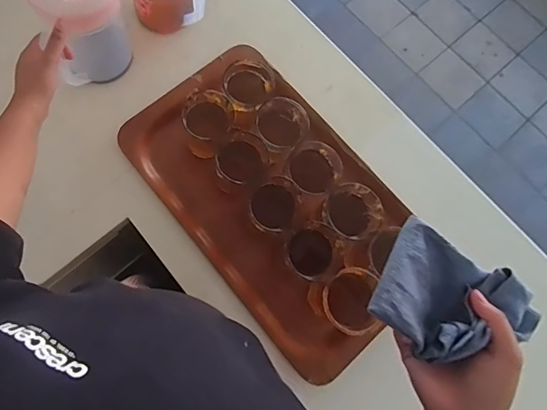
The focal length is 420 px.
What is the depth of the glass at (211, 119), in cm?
67.5
